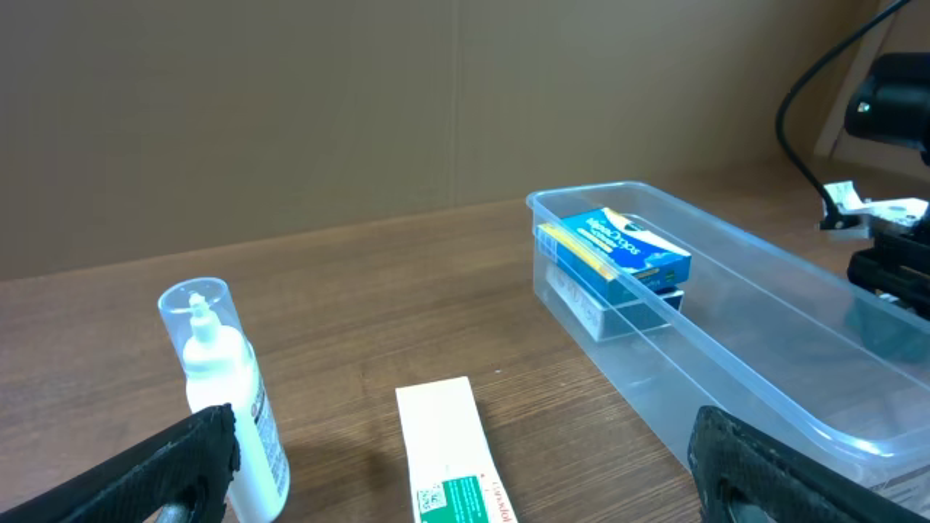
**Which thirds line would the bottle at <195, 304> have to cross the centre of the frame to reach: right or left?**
right

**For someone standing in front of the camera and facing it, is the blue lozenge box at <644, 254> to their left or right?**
left

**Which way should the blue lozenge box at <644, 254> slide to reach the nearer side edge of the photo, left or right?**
right

